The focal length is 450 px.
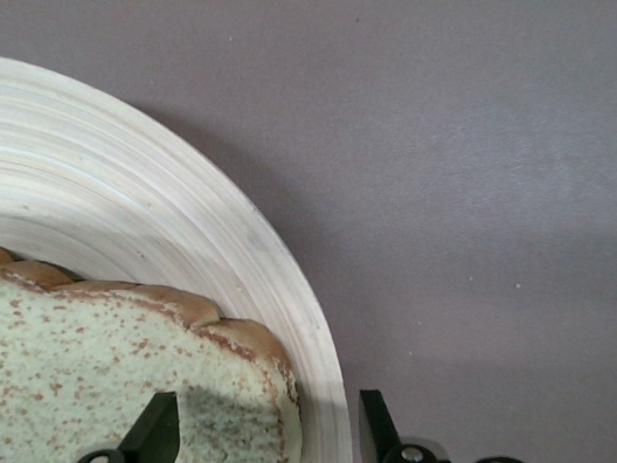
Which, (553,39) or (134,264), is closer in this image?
(134,264)

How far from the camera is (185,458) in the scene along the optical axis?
0.157 metres

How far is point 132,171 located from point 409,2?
0.437 ft

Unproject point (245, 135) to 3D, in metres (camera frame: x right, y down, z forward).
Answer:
(-0.027, -0.041, 0.194)

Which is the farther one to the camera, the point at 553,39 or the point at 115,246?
the point at 553,39

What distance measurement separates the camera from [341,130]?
0.641 feet

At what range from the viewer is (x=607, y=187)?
0.199m

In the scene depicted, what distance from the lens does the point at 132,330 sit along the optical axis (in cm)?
15.3

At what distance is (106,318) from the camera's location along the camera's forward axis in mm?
154

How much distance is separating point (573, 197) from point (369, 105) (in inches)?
3.83

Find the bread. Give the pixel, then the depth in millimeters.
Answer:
(74, 361), 156 millimeters

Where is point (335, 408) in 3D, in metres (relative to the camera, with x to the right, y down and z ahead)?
(0.010, 0.064, 0.160)

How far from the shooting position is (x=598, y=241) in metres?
0.201

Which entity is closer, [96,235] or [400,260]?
[96,235]

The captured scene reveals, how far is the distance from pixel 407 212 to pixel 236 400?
105mm

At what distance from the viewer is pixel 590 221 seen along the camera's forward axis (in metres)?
0.200

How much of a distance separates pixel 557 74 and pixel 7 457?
0.887 ft

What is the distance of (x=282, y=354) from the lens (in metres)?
0.157
